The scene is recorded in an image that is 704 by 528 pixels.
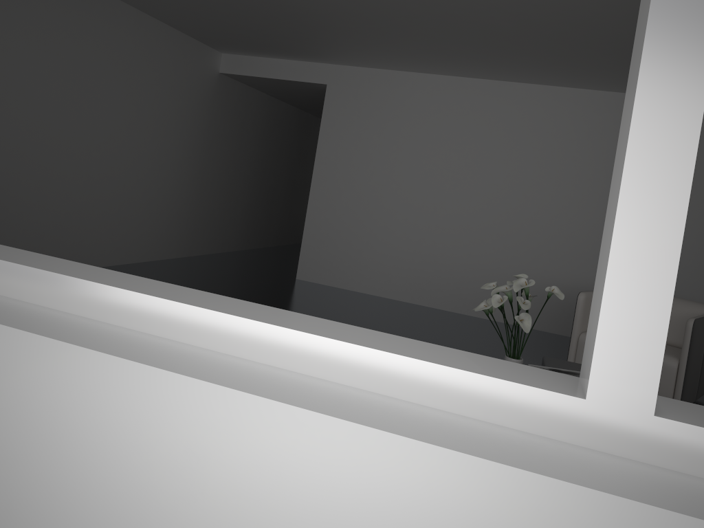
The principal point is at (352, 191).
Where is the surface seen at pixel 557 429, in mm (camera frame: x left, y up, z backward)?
(-265, -307, -781)

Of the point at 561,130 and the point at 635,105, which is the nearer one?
the point at 635,105

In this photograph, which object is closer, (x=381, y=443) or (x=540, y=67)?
(x=381, y=443)

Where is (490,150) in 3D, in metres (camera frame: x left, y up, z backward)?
(-1.46, 0.43, -6.39)

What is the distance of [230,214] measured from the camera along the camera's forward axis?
818 cm

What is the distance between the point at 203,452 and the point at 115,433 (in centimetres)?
22

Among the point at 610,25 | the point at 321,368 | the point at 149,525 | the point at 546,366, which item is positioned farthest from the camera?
the point at 610,25

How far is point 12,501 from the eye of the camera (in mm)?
1412

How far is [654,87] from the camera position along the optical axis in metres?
0.76

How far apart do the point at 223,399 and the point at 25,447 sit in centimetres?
53

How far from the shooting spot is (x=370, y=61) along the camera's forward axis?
6467mm

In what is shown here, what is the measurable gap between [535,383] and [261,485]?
0.70 m

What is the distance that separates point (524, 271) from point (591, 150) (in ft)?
4.60

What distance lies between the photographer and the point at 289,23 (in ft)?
17.8

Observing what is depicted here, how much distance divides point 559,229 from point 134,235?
14.3 feet

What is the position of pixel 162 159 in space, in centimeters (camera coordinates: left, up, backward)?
(204, 35, -653)

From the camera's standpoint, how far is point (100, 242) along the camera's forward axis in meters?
5.79

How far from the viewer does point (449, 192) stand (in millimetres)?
6497

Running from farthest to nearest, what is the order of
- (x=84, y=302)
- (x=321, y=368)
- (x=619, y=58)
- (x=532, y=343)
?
1. (x=532, y=343)
2. (x=619, y=58)
3. (x=84, y=302)
4. (x=321, y=368)

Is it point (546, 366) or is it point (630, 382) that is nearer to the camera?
point (630, 382)

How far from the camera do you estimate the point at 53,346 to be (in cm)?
139

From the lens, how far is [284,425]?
122 centimetres

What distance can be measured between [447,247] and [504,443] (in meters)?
5.80
